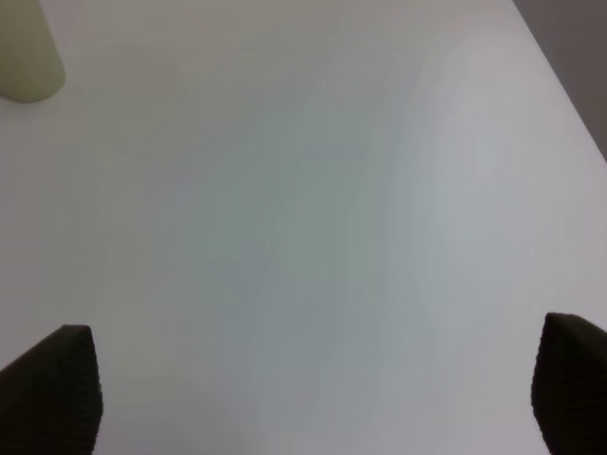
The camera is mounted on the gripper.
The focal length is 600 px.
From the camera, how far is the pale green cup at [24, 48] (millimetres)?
469 millimetres or so.
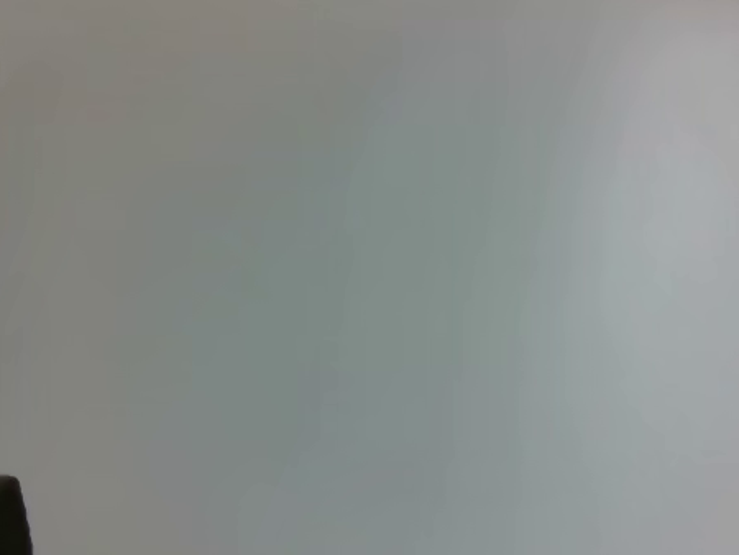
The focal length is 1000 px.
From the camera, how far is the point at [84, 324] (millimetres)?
435 millimetres or so.
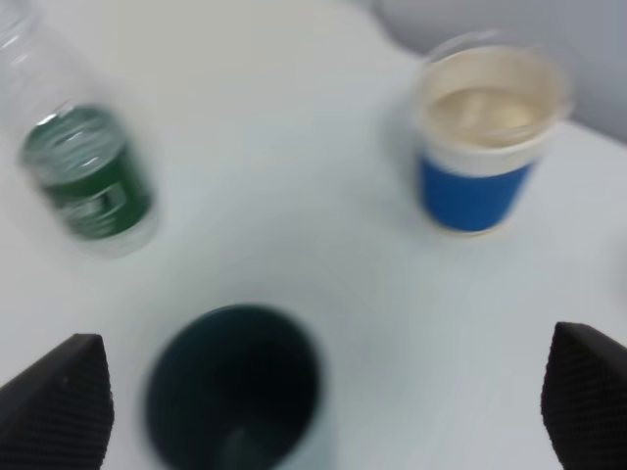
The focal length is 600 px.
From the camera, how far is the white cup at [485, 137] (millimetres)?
314 millimetres or so.
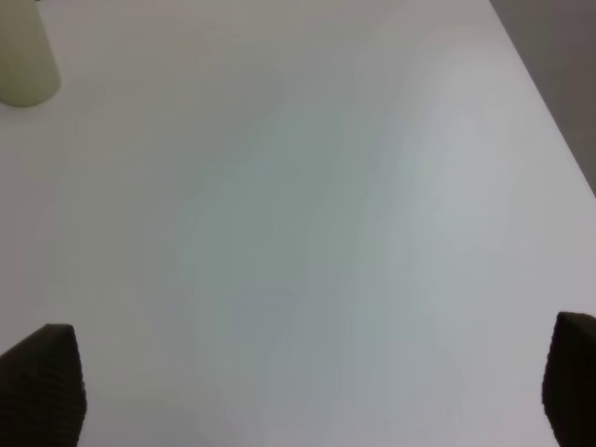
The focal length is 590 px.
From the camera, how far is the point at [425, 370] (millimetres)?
375 millimetres or so.
